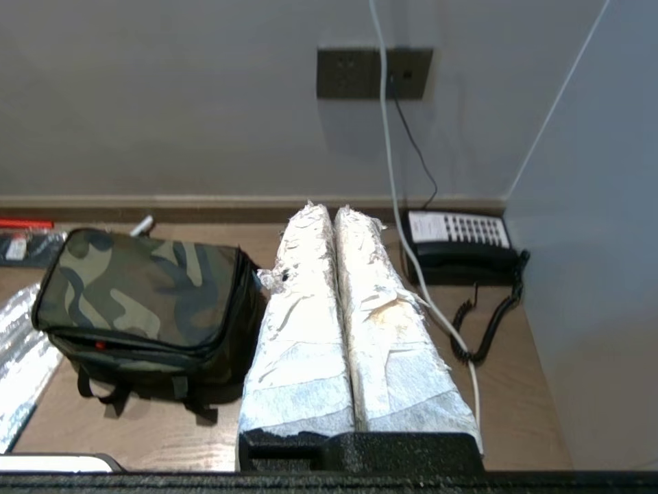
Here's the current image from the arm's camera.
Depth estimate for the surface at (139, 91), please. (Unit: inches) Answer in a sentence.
It's about 28.2 inches away.
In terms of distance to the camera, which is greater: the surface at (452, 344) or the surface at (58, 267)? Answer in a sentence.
I'd go with the surface at (452, 344).
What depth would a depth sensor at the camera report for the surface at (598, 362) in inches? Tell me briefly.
Looks like 26.2 inches.
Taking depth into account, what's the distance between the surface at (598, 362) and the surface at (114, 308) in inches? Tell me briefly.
Looks like 28.6 inches.
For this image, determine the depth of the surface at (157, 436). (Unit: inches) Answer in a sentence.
The depth is 28.2 inches.
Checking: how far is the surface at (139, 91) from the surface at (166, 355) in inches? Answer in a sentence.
The distance is about 17.2 inches.
